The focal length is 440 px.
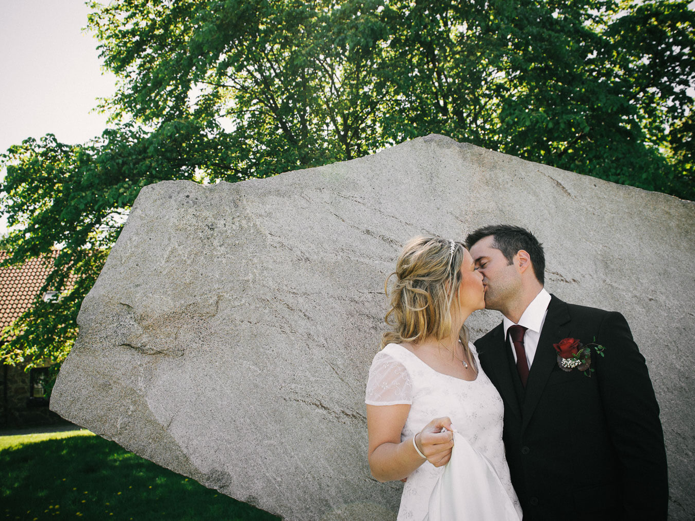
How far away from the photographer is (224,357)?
9.39 feet

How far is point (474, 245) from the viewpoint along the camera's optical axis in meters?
2.77

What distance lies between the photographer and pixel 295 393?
2.89 metres

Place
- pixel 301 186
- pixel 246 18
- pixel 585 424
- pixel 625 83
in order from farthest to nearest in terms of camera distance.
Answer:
pixel 246 18 > pixel 625 83 > pixel 301 186 > pixel 585 424

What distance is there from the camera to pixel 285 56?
9.80 metres

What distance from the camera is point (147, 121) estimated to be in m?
9.19

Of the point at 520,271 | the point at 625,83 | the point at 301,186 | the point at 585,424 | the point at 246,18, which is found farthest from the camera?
the point at 246,18

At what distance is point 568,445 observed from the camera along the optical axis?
2081 mm

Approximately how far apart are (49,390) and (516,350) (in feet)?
30.6

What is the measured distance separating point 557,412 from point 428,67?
8317mm

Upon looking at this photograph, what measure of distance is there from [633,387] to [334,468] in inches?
70.1

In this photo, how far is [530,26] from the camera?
712cm

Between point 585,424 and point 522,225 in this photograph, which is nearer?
point 585,424

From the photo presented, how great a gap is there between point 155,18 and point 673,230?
34.0 ft

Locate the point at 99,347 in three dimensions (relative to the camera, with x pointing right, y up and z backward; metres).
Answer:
(-1.56, -0.54, -2.72)

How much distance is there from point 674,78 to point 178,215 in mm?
7994

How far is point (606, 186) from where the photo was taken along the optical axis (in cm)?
378

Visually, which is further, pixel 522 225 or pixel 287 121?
pixel 287 121

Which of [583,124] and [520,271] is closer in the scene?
[520,271]

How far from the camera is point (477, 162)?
366cm

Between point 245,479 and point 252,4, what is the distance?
317 inches

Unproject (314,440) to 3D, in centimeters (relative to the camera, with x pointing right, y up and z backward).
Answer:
(-22, -117, -285)

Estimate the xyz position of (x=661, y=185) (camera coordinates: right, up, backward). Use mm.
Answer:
(4596, 1095, -6518)
